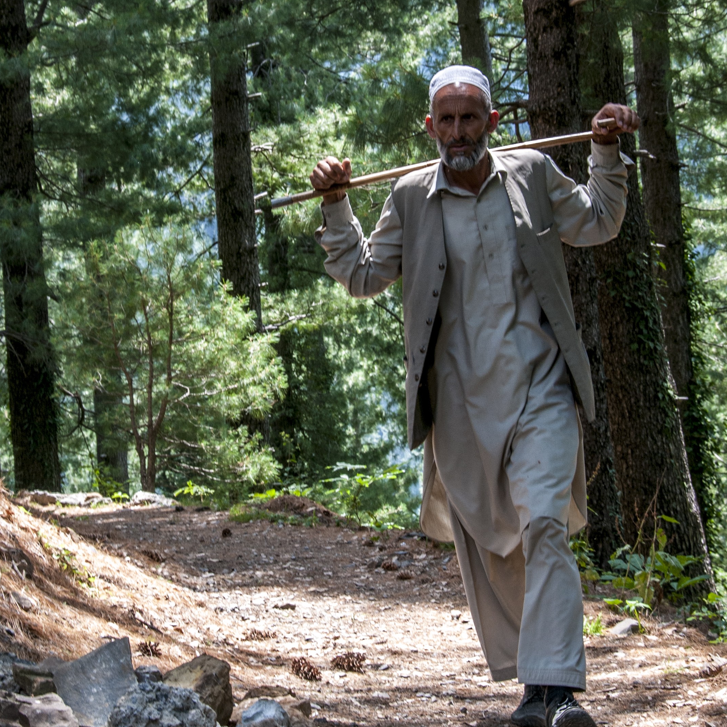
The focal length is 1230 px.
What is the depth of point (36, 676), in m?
3.39
